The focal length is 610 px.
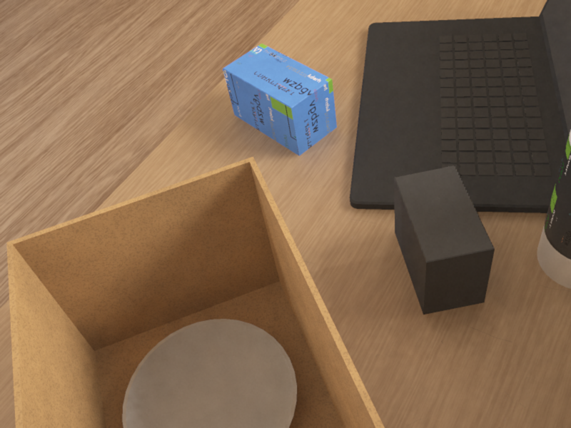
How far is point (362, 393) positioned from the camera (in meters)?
0.347

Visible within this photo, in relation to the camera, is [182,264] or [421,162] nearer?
[182,264]

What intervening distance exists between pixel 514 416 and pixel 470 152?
297 millimetres

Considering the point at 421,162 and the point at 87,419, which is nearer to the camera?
the point at 87,419

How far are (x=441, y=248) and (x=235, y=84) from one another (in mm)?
354

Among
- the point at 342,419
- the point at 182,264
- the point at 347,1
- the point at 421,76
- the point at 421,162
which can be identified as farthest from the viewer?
the point at 347,1

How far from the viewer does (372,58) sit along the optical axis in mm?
817

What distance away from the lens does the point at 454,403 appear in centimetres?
50.8

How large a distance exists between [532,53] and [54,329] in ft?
2.129

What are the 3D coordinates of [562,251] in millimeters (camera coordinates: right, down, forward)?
(245, 33, 539)

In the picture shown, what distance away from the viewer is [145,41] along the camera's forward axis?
104.91 inches

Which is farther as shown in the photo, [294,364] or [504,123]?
[504,123]

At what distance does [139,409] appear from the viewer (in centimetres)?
52.1

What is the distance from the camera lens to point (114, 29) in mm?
2770

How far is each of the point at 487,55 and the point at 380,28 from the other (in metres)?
0.158

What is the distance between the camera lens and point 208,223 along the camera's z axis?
20.44 inches

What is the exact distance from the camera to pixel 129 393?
0.520 m

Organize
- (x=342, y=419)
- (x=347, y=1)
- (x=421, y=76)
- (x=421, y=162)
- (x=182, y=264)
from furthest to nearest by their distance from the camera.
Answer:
(x=347, y=1) → (x=421, y=76) → (x=421, y=162) → (x=182, y=264) → (x=342, y=419)

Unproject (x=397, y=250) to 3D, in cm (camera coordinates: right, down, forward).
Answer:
(11.4, 3.7, 62.0)

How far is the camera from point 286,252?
457mm

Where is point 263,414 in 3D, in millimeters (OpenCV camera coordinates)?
(-19, 170, 516)

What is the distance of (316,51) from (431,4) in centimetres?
19.4

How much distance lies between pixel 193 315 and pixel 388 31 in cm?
49.7
